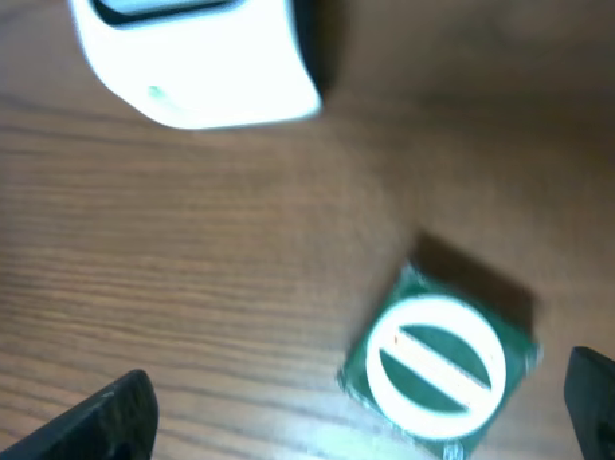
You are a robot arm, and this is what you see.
Operator: Tell me whether the dark green packet is left or right of the end effector.
Robot: Pretty sure it's right.
Operator: how far forward must the claw go to be level with the dark green packet
(Unit: inches)
Robot: It's 2.7 inches.
